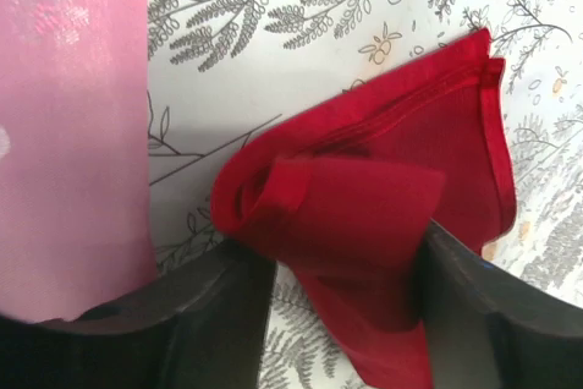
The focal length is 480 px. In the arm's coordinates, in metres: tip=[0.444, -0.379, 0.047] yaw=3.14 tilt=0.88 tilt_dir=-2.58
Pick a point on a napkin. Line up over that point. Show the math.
Napkin: at (381, 152)
Where the gripper would land: (305, 204)
Offset right in the image ≈ 0.026 m
Offset up in the image ≈ 0.014 m
Image right, in the arm's axes = (cos(yaw), sin(yaw)) = (cos(3.14), sin(3.14)) = (-1.000, 0.002)
Image up, in the arm's axes = (-sin(yaw), cos(yaw)) = (-0.002, -1.000)
Move = offset right · image right + offset up · image up = 0.026 · (-1.000, 0.002) + 0.014 · (-0.002, -1.000) = (-0.026, -0.014) m
Target = tip + move = (0.444, -0.379) + (-0.026, -0.014) = (0.418, -0.393) m
Distance to move = √((-0.026)² + (-0.014)²) = 0.030 m
Already lined up (within 0.02 m)? 0.030 ≥ 0.02, so no
